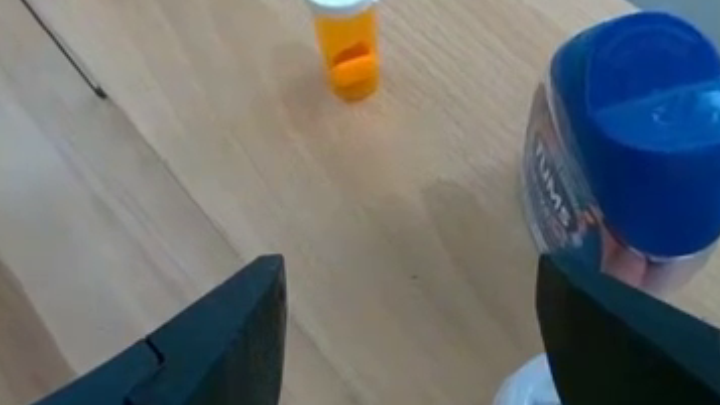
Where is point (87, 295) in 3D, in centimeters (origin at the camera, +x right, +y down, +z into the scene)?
(-16.8, 5.7, 40.3)

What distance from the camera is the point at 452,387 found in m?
0.221

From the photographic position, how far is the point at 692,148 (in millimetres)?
151

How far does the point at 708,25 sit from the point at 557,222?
1494mm

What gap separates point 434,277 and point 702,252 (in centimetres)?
9.2

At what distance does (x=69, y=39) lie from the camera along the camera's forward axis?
0.294 m

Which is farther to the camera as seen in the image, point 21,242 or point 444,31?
point 21,242

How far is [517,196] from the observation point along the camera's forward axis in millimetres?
246

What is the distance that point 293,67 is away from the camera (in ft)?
0.913

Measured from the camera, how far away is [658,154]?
0.152 metres

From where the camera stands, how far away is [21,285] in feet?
1.339

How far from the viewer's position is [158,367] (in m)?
0.068

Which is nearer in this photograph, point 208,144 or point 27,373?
point 208,144

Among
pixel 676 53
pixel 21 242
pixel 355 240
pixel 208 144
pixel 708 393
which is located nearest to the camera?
pixel 708 393

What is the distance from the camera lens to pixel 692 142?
0.496ft

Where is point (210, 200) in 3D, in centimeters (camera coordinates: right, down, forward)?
(-5.8, -0.1, 25.6)

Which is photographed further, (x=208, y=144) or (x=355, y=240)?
(x=208, y=144)

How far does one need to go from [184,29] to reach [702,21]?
4.840ft

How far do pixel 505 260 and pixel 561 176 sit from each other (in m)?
0.058

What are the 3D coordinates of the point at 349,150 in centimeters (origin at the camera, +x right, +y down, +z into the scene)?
(-0.4, -2.1, 25.9)

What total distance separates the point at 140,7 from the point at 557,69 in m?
0.205

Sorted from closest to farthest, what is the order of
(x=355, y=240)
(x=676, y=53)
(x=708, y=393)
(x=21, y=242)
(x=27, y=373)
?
1. (x=708, y=393)
2. (x=676, y=53)
3. (x=355, y=240)
4. (x=27, y=373)
5. (x=21, y=242)

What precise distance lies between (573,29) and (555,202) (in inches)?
4.41
